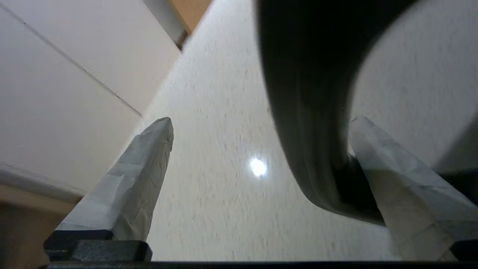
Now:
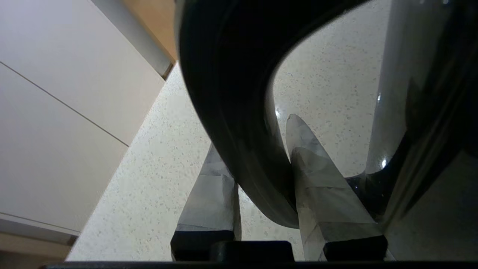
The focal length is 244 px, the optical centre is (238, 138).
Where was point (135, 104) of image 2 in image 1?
[146, 70]
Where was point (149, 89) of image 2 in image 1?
[161, 56]
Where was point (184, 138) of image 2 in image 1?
[209, 102]
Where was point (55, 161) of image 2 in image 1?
[64, 120]
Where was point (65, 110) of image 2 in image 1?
[76, 68]
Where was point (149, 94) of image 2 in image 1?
[160, 61]
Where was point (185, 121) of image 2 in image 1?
[211, 84]
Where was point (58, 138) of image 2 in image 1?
[67, 97]
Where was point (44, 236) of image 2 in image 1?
[51, 193]
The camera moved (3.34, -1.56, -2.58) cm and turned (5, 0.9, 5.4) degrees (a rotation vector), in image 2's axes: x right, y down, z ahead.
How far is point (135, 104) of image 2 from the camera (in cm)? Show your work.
Match in image 1: (146, 70)
Lens distortion: small
With the camera's turn undone = (146, 70) rotated by (-5, -0.9, -5.4) degrees = (138, 101)
Parallax in x = 138 - 135 = 3 px, too small to triangulate
Estimated depth ≈ 167.7 cm
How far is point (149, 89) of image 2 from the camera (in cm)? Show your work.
Match in image 1: (161, 56)
Lens distortion: small
With the camera's turn undone = (161, 56) rotated by (-5, -0.9, -5.4) degrees = (152, 86)
Parallax in x = 152 - 149 = 3 px, too small to triangulate
Estimated depth ≈ 177.4 cm
